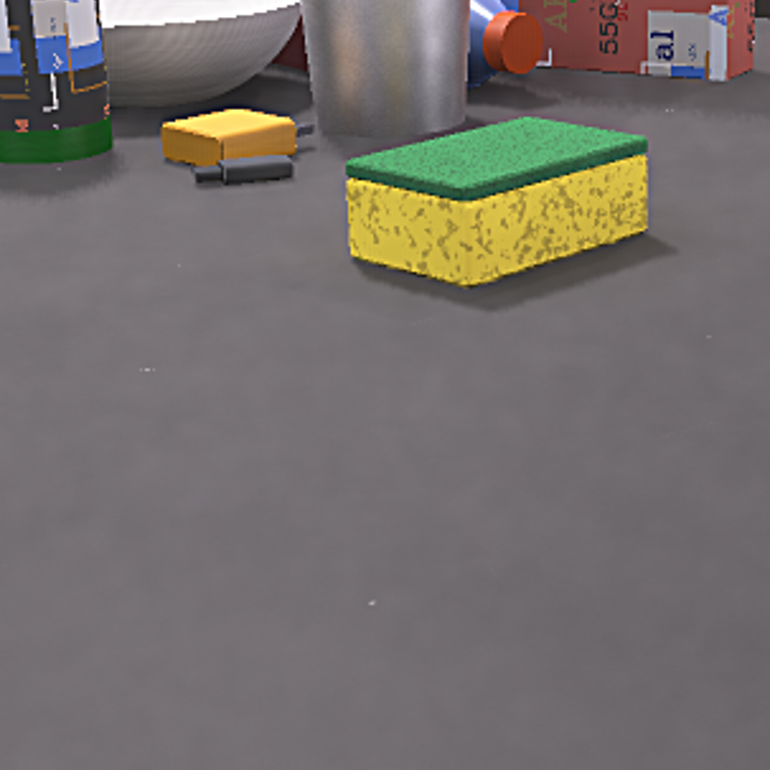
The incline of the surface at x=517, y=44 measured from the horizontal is 90 degrees.
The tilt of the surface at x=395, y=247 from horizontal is 90 degrees.
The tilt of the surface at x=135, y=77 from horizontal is 46 degrees.
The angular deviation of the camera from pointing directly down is 70 degrees.
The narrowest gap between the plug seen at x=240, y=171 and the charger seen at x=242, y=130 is 0.8 cm.
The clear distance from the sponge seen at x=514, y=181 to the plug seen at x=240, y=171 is 11.2 cm.
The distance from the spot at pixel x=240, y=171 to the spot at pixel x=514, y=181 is 18.8 cm.
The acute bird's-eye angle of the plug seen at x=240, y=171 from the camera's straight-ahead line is 77 degrees.
